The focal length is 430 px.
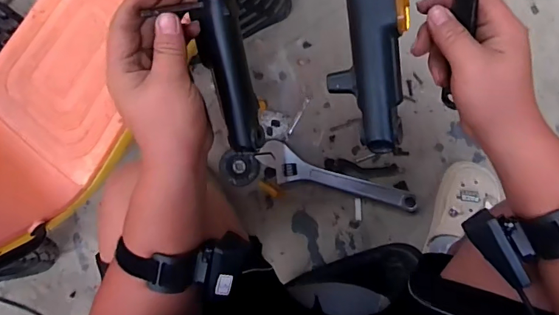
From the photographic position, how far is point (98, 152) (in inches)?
28.72

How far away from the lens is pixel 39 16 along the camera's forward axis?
0.737 meters

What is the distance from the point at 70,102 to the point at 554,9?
94.6 centimetres

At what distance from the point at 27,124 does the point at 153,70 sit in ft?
1.697

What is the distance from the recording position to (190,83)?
334 mm

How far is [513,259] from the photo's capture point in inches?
14.90

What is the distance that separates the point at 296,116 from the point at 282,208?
8.03 inches

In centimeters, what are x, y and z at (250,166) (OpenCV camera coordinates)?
(-6.4, 1.9, 95.7)

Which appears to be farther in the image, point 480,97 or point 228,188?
point 228,188

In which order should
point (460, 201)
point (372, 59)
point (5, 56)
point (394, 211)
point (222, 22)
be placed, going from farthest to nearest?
1. point (394, 211)
2. point (460, 201)
3. point (5, 56)
4. point (222, 22)
5. point (372, 59)

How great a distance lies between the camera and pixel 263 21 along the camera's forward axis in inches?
34.37

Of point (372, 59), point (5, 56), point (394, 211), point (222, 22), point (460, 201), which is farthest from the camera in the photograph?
point (394, 211)

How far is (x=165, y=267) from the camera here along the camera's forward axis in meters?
0.382

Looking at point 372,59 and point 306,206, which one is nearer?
point 372,59

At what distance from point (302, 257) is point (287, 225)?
77mm

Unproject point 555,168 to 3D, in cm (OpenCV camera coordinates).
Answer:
(21.8, 0.9, 33.8)

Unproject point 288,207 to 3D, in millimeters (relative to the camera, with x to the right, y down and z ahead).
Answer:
(20, 109, 947)

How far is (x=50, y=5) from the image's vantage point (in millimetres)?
731

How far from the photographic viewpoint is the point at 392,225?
929 mm

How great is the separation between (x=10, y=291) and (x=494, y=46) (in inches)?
44.83

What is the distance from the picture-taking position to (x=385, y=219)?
3.051 feet

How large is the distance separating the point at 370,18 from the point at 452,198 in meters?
0.636

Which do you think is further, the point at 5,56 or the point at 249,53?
the point at 249,53
